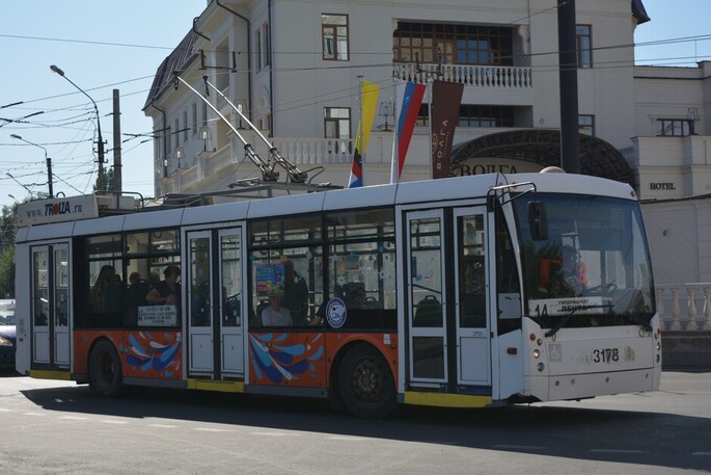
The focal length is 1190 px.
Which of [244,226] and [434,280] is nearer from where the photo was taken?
[434,280]

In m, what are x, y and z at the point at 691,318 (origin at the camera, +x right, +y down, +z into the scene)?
(6.37, 1.53, 22.51)

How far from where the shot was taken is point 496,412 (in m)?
15.4

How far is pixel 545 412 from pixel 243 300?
14.7ft

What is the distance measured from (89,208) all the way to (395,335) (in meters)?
7.94

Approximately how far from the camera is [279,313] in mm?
16081

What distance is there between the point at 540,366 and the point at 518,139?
23013 mm

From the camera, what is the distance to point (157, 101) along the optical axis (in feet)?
192

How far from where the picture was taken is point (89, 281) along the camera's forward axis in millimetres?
19826

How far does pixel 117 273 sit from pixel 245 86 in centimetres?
2205

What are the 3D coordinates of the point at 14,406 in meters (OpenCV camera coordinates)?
(-5.32, 2.64, 18.55)

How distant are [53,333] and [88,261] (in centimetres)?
160

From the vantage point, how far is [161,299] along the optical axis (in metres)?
18.1

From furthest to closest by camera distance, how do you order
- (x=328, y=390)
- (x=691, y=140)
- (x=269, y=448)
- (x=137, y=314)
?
1. (x=691, y=140)
2. (x=137, y=314)
3. (x=328, y=390)
4. (x=269, y=448)

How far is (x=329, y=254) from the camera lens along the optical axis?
50.1 feet

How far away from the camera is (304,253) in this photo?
51.3ft

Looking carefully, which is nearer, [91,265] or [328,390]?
[328,390]

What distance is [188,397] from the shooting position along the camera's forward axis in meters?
19.5

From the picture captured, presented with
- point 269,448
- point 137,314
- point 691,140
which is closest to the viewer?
point 269,448

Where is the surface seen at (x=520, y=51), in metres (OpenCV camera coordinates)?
(5.65, -6.36, 40.70)

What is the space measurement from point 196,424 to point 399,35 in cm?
2688

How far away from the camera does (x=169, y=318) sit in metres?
18.0
